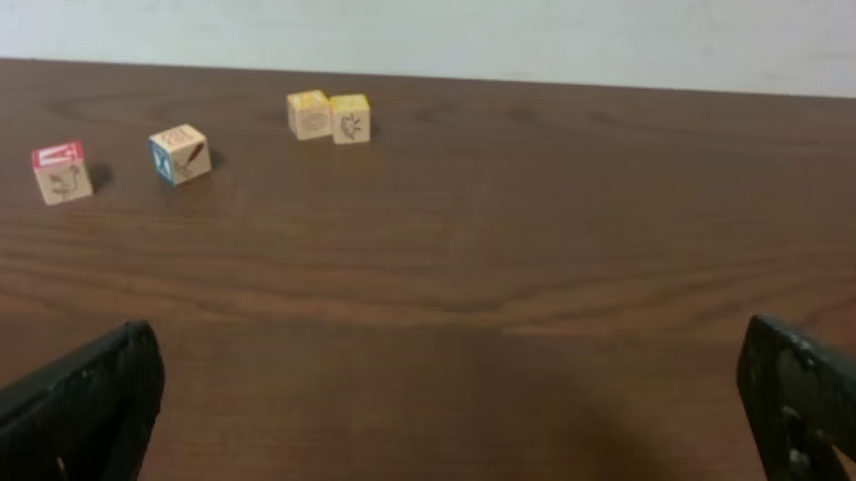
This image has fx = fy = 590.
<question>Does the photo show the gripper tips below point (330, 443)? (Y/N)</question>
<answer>N.</answer>
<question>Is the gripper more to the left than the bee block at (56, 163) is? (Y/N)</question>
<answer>N</answer>
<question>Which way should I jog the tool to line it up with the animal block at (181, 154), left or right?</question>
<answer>I'm going with left.</answer>
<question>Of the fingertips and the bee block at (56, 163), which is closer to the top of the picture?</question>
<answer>The bee block at (56, 163) is nearer the top of the picture than the fingertips.</answer>
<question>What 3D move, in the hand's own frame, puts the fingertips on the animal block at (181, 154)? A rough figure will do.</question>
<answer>The gripper should go 18 centimeters to the left, 10 centimeters down and 30 centimeters forward.</answer>
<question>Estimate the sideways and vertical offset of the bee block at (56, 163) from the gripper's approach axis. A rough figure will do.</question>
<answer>The sideways and vertical offset from the gripper's axis to the bee block at (56, 163) is 25 centimeters to the left and 9 centimeters down.</answer>
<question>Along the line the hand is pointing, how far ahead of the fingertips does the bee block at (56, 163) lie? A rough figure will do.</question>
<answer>The bee block at (56, 163): 27 centimeters.</answer>
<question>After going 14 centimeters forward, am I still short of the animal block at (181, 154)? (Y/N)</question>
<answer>Y</answer>
